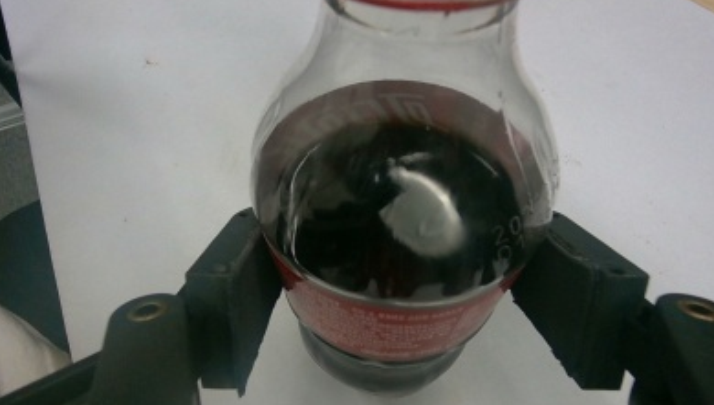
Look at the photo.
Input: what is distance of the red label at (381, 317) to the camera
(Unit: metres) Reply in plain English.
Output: Looking through the camera, the red label at (381, 317) is about 0.074m away.
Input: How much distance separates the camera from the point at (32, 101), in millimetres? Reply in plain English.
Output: The point at (32, 101) is at a depth of 261mm.
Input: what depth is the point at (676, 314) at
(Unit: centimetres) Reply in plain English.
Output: From the viewpoint of this photo, the point at (676, 314) is 6.3cm away.
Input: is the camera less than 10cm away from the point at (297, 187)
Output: yes
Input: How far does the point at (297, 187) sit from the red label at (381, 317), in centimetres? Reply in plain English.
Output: In the real scene, the red label at (381, 317) and the point at (297, 187) are separated by 2.9cm, point to point.
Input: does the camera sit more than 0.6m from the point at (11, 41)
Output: no
